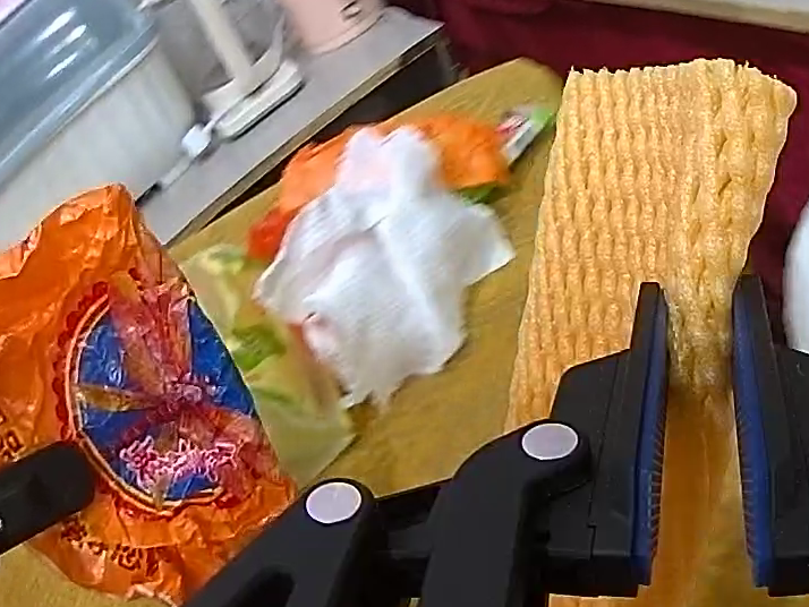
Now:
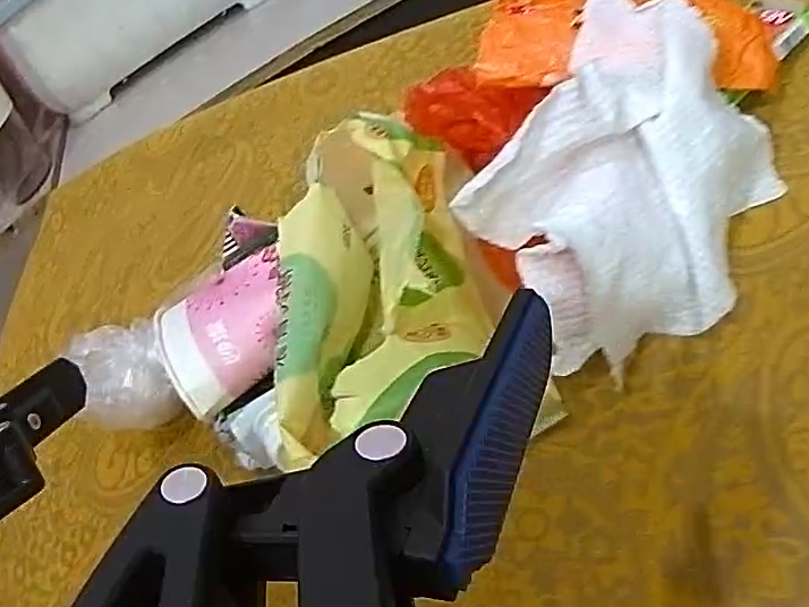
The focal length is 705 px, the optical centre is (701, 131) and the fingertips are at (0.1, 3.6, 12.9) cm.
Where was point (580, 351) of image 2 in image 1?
[356, 391]
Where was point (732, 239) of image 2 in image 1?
[470, 298]
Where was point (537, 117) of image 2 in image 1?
[295, 230]
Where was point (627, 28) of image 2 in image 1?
[375, 158]
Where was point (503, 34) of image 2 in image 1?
[294, 178]
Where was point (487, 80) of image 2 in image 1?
[286, 213]
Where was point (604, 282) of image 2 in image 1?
[351, 336]
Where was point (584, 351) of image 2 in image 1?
[359, 391]
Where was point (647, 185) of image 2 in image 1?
[388, 267]
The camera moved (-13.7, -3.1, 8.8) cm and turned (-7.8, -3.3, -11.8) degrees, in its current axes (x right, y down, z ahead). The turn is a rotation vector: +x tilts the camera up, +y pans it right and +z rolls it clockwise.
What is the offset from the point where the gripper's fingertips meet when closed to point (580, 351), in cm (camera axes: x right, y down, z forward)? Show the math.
Match in image 1: (356, 391)
Lens distortion: too large to triangulate
Depth ≈ 25.9 cm
Right of the camera ≈ -4.7 cm
Down from the camera ≈ 8.5 cm
From the fingertips = (right, down, depth) − fingertips = (-4.7, 8.5, 25.9) − (0.1, 3.6, 12.9) = (-4.8, 4.9, 13.0) cm
Would the fingertips close on that exact spot? no
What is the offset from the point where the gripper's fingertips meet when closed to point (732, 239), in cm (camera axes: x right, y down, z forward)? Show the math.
Match in image 1: (470, 298)
Lens distortion: too large to triangulate
Depth ≈ 31.5 cm
Right of the camera = (x − centre x) × depth ÷ focal length = (732 − 701) × 31.5 ÷ 705 = 1.4 cm
Down from the camera = (y − centre y) × depth ÷ focal length = (239 − 131) × 31.5 ÷ 705 = 4.8 cm
From the fingertips = (right, down, depth) − fingertips = (1.4, 4.8, 31.5) − (0.1, 3.6, 12.9) = (1.3, 1.2, 18.6) cm
Would the fingertips close on that exact spot? no
